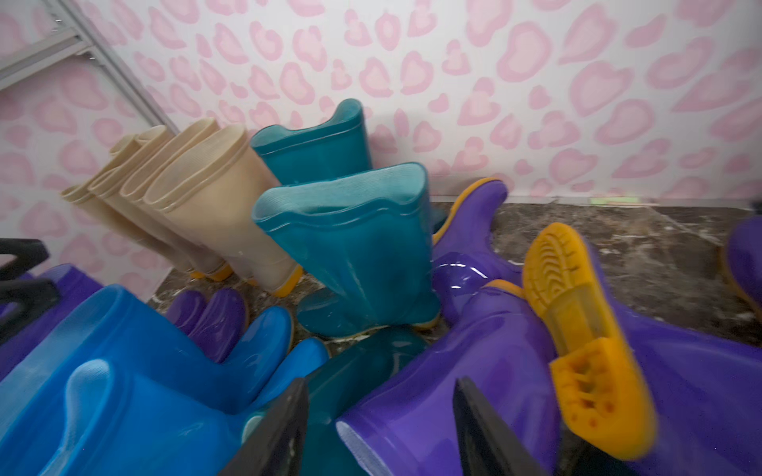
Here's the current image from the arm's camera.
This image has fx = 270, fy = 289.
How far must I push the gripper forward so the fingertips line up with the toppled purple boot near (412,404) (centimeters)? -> The toppled purple boot near (412,404) is 8.3 centimetres ahead.
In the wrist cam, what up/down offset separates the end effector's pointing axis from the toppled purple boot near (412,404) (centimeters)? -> Moving 13.2 centimetres down aligns it.
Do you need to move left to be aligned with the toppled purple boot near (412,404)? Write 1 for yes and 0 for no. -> 0
